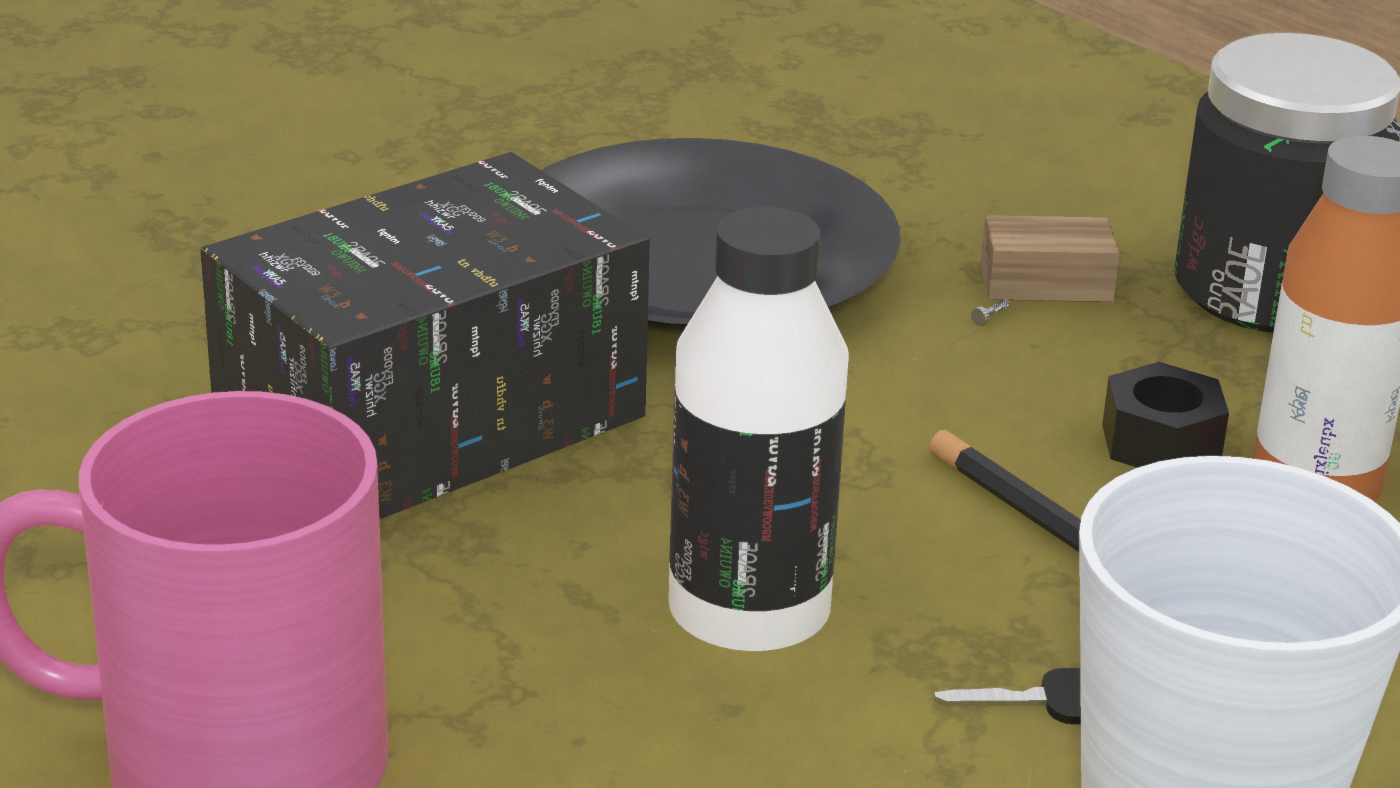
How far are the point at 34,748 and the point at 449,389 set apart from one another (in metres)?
0.18

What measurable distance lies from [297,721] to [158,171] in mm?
423

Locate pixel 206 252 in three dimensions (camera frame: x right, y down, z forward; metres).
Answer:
(-0.163, -0.047, 0.861)

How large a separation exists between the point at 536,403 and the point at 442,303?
0.06m

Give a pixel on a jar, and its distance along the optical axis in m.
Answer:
[1269, 161], 0.942 m

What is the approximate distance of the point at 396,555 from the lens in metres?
0.84

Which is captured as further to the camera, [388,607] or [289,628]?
[388,607]

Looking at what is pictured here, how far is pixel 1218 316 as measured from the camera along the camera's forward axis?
0.99 m

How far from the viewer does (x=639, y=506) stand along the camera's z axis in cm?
86.8

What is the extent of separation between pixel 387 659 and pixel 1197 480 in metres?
0.26

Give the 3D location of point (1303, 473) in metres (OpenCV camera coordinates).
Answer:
(0.159, 0.021, 0.687)

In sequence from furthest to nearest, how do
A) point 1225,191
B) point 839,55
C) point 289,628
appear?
point 839,55
point 1225,191
point 289,628

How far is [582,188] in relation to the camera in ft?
3.41

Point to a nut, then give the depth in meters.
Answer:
(1163, 415), 0.889 meters

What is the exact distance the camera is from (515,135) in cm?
110.7

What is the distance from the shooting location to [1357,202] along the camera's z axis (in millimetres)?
827

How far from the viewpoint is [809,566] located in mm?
793

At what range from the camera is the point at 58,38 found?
117.7 cm

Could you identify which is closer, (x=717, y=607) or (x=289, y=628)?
(x=289, y=628)
